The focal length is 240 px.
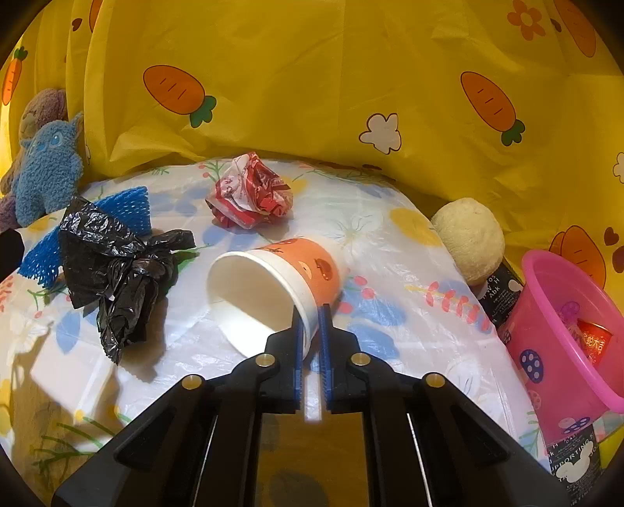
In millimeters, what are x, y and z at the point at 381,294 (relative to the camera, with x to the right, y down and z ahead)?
(62, 34, 202)

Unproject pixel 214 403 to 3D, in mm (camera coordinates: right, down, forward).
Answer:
(-31, 48, 63)

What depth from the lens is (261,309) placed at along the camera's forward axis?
0.505ft

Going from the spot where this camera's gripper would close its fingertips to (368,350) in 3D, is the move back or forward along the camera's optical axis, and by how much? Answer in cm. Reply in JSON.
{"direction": "forward", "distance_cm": 3.2}

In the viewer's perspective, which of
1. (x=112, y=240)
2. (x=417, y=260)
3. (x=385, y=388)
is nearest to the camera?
(x=385, y=388)

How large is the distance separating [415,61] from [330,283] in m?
0.356

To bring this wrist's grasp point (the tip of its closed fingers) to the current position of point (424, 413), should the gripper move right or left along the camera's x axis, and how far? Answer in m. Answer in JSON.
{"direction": "right", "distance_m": 0.034}

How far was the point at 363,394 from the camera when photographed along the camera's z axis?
0.217ft

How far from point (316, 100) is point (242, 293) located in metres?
0.263

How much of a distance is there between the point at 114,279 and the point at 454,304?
0.978ft

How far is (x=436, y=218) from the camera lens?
13.62 inches

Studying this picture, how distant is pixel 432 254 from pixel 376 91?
0.216 meters

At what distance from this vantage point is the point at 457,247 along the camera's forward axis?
0.307 metres

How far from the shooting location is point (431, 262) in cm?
24.2

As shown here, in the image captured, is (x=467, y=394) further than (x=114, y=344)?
Yes

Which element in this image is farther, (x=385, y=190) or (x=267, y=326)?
(x=385, y=190)

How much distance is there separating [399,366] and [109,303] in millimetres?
213

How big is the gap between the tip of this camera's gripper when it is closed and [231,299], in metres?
0.055

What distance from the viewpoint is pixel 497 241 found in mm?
288

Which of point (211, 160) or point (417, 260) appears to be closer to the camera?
point (417, 260)

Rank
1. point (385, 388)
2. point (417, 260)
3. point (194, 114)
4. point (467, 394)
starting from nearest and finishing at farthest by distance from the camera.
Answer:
point (385, 388) < point (467, 394) < point (417, 260) < point (194, 114)

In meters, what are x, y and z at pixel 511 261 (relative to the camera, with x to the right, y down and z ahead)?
(0.446, 0.012, 0.396)

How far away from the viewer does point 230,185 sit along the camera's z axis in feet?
0.784

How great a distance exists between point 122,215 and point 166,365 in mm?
155

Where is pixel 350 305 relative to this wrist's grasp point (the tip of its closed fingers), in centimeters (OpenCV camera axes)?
(3.1, 0.4, 6.2)

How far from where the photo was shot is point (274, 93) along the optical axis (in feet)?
0.902

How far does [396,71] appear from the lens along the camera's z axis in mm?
239
